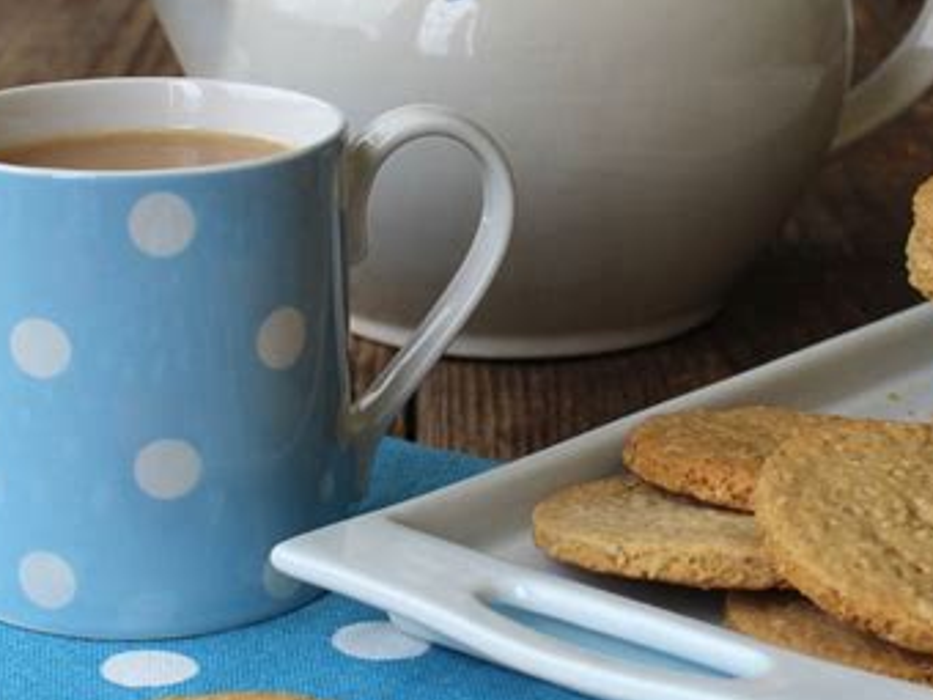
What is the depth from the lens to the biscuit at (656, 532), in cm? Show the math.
Opposite edges: (532, 516), (768, 555)
Actual size parallel to the image plane ~ 4.5 cm
Size in pixels = sqrt((768 - 532)**2 + (555 - 516)**2) = 239 px
Focal length ~ 3650 px
Distance from the camera = focal length * actual size / size in pixels = 3650 * 4.5 / 239 = 68.7 cm
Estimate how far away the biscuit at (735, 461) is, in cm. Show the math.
Opposite edges: (623, 463), (834, 416)
Actual size parallel to the image plane ~ 4.2 cm
Size in pixels = sqrt((834 - 623)**2 + (463 - 416)**2) = 216 px
Distance from the camera = focal length * actual size / size in pixels = 3650 * 4.2 / 216 = 71.0 cm
